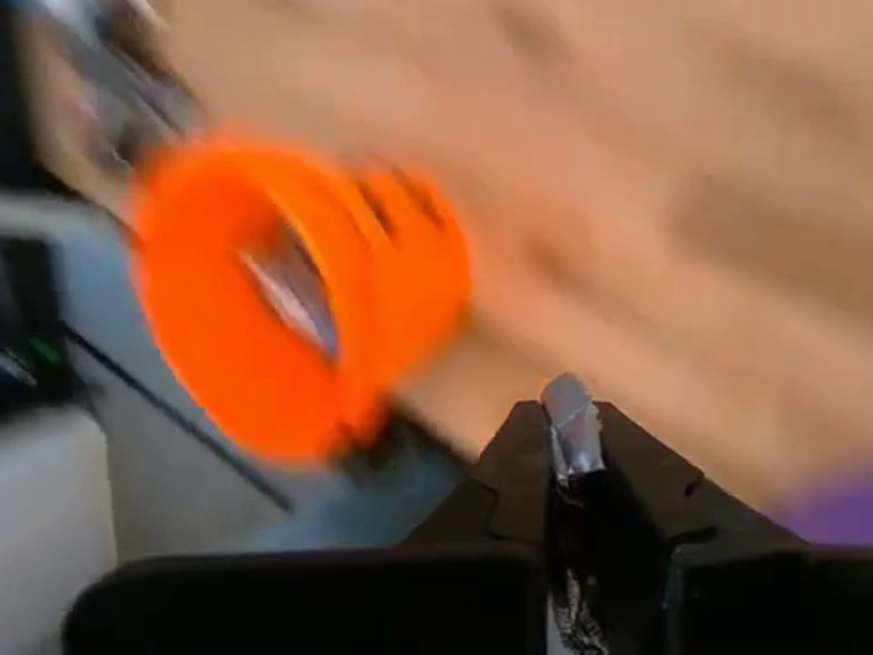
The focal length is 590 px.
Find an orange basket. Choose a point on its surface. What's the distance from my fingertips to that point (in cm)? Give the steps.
Where the fingertips would meet: pixel (577, 429), depth ≈ 10.9 cm
Orange basket: pixel (293, 399), depth ≈ 32.5 cm
Ahead = object depth - fingertip depth = 32.5 - 10.9 = 21.6 cm
Right of the fingertips ≈ -13.5 cm
Down from the fingertips ≈ 2.1 cm
Distance = √(ahead² + right² + down²) = √(21.6² + (-13.5)² + 2.1²) = 25.6 cm
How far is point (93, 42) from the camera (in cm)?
43.8
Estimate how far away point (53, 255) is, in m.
0.581
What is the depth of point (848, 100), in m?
0.227
